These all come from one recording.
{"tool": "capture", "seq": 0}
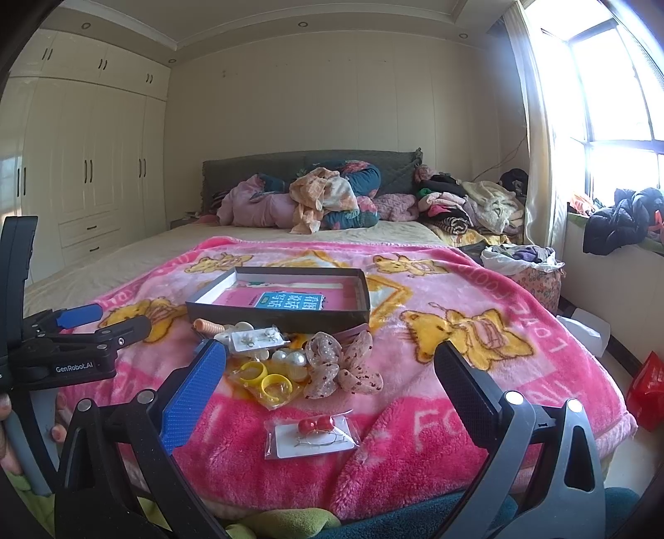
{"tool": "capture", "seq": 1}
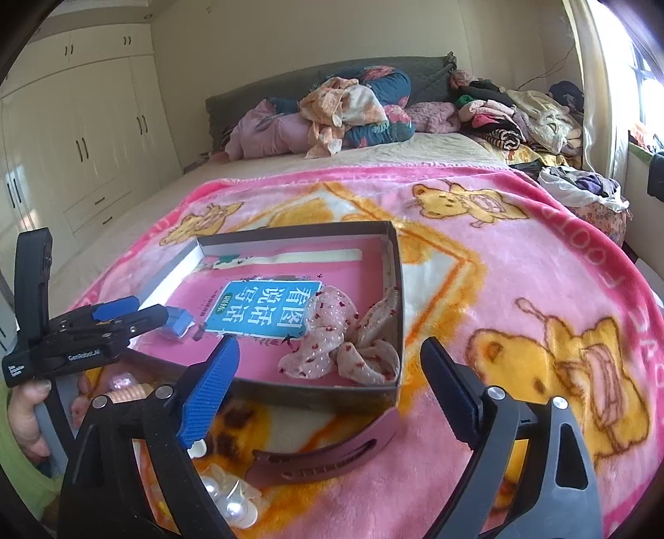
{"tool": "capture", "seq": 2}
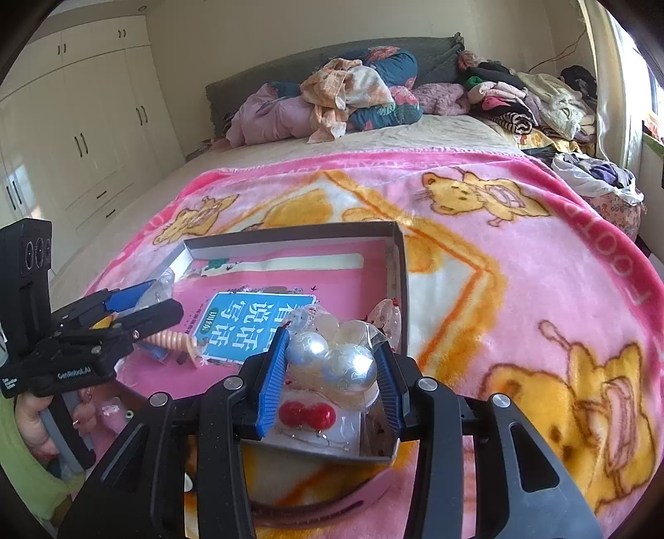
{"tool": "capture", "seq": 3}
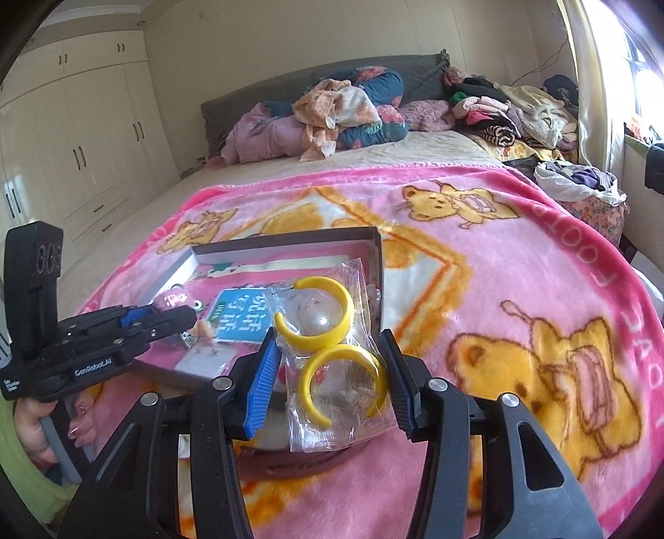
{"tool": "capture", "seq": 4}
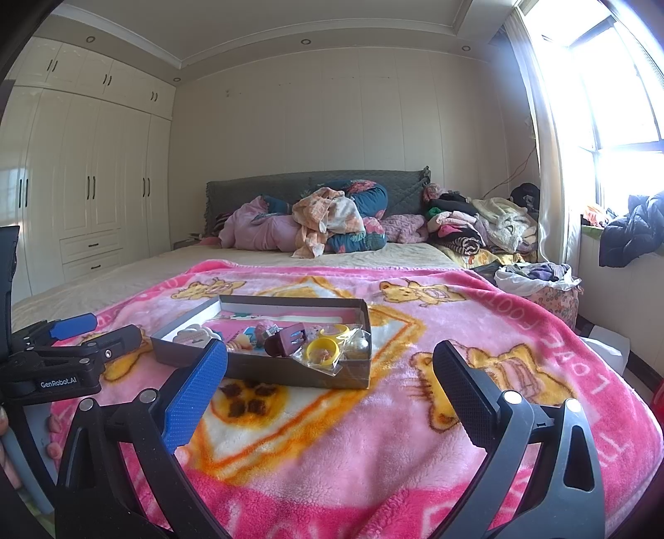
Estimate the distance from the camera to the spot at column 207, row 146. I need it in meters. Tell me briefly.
2.42 meters or so.
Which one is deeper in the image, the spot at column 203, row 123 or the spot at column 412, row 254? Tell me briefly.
Farther: the spot at column 203, row 123
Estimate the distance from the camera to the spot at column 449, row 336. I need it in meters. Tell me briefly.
It's 0.37 meters away.
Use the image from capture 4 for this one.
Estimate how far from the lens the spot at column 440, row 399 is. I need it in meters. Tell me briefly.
I'd estimate 0.22 meters.
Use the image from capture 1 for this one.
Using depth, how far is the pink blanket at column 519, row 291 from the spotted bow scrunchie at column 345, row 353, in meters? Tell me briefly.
I get 0.20 meters.
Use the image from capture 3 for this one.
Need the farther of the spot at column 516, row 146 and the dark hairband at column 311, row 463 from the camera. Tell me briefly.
The spot at column 516, row 146 is further away.
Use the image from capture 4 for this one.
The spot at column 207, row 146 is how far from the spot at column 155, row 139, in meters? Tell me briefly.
My estimate is 0.73 meters.
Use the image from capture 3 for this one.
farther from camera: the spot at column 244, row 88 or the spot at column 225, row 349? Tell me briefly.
I'd go with the spot at column 244, row 88.
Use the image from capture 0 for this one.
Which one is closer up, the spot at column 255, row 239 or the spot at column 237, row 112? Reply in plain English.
The spot at column 255, row 239, by the look of it.
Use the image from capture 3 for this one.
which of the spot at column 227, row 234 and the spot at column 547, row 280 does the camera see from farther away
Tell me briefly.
Looks like the spot at column 227, row 234.
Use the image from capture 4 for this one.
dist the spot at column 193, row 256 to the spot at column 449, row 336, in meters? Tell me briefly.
It comes to 1.46 meters.
